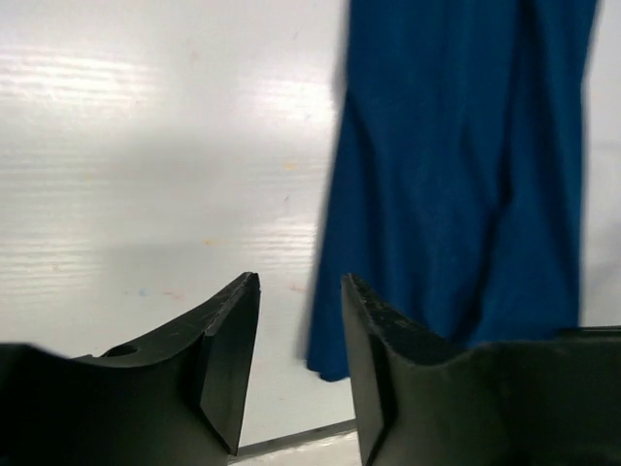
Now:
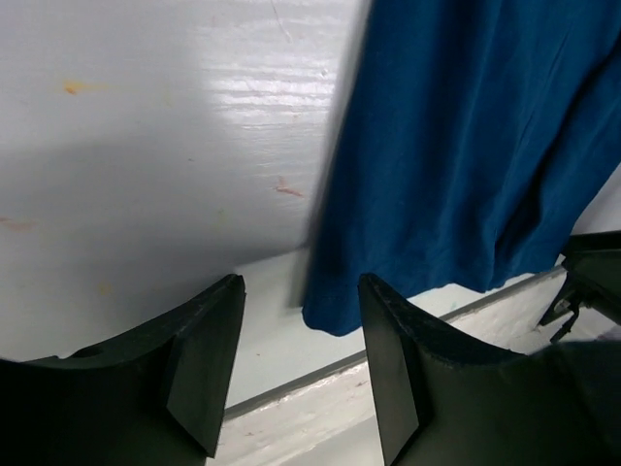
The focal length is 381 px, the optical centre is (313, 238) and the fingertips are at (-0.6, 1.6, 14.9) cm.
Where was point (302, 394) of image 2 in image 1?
[313, 448]
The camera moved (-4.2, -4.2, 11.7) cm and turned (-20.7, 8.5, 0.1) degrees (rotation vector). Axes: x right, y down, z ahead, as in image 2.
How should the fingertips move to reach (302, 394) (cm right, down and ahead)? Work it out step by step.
Match in image 1: (313, 448)
Lens distortion: small
With the camera's turn undone = (313, 448) rotated by (20.7, -8.5, -0.1) degrees = (259, 294)
Shift in y = 294 - 394 = -100 px
Pixels from centre = 294 - 238 = 56 px
Depth = (focal length × move down - pixels from centre × move ahead) / shift = (381 × (-4.2) - 56 × 11.7) / (-100) = (-1600.2 - 655.2) / (-100) = -2255.4 / (-100) = 22.6 cm
Right of the camera = (x - centre x) × depth / focal length = (302 - 313) × 22.6 / 381 = -0.7 cm
Down from the camera = (y - centre y) × depth / focal length = (394 - 238) × 22.6 / 381 = 9.3 cm
Offset = (right, down, depth) - fingertips = (-0.7, 9.3, 22.6) - (-0.6, 1.6, 14.9) = (-0.1, 7.7, 7.7) cm
Between the fingers? no
